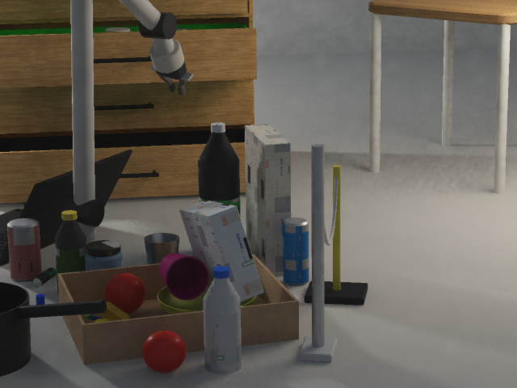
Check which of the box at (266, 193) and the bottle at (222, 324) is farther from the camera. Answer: The box.
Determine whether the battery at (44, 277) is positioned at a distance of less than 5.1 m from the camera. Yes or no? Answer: Yes.
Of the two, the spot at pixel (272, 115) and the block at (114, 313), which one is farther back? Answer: The spot at pixel (272, 115).
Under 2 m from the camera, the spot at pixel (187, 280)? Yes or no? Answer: No.
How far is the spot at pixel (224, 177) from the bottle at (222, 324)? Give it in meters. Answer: About 0.58 m.
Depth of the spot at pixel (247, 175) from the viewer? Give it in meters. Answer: About 3.03 m.
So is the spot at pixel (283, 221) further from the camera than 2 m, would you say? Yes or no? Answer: Yes.
